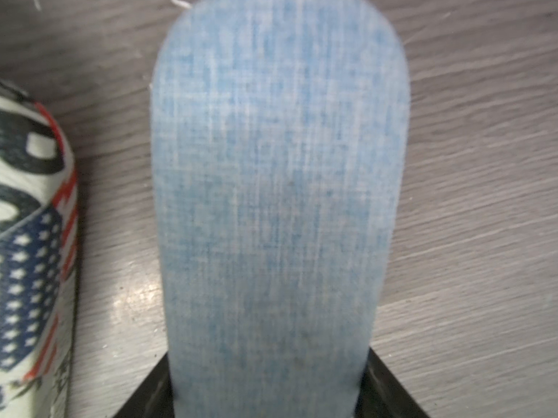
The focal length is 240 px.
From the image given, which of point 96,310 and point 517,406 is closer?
point 96,310

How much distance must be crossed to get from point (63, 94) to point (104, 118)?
0.49 inches

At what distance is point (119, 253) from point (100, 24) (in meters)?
0.069

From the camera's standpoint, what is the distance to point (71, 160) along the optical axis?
6.9cm

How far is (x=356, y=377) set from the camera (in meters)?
0.071

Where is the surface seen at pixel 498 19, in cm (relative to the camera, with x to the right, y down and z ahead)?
(7.2, -5.8, 8.1)

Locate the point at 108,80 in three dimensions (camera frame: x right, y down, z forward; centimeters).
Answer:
(-5.2, -3.6, 7.3)

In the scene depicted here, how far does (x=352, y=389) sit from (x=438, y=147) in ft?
0.271

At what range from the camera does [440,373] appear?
12.7cm

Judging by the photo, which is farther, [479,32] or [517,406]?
[517,406]

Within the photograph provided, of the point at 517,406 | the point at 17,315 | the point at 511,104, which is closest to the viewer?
the point at 17,315

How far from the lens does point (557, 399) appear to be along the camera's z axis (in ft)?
0.464

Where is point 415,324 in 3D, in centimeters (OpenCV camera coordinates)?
(6.4, 5.1, 11.6)

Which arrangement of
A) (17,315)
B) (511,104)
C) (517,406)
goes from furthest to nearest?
(517,406) → (511,104) → (17,315)

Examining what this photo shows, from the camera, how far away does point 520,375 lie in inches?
5.24

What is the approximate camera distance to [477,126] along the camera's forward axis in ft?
0.299

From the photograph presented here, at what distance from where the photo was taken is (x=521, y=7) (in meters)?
0.081

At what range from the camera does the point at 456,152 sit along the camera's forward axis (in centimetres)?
9.3

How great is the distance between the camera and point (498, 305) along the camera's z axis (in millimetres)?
117

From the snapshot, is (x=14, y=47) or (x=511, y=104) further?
(x=511, y=104)

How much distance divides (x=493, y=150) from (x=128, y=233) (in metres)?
0.140

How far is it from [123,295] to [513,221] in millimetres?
163

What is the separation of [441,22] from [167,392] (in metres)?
0.136
